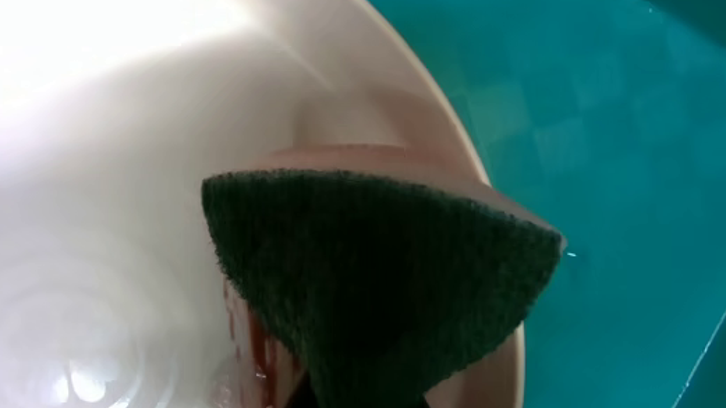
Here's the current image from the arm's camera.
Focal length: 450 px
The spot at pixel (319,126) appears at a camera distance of ten centimetres.
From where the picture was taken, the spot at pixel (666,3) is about eleven centimetres away.
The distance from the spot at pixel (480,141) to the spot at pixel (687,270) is six centimetres.
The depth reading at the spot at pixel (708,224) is eleven centimetres.
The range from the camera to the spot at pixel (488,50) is ten centimetres.
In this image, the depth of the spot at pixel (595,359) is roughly eleven centimetres.
